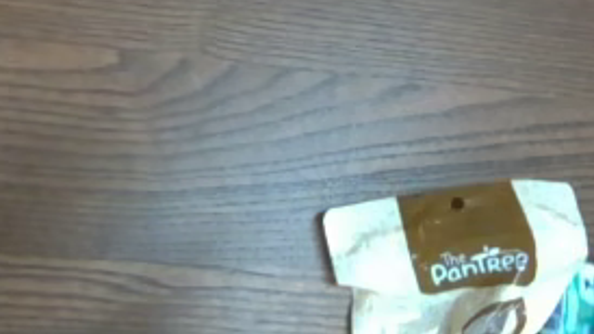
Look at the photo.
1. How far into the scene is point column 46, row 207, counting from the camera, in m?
about 0.398 metres
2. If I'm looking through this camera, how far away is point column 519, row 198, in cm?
about 41.3 centimetres
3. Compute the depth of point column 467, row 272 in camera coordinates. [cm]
about 39.7 centimetres
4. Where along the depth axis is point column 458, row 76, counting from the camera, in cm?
about 45.6 centimetres
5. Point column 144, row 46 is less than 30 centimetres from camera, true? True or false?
false
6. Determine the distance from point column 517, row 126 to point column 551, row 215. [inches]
about 2.9 inches
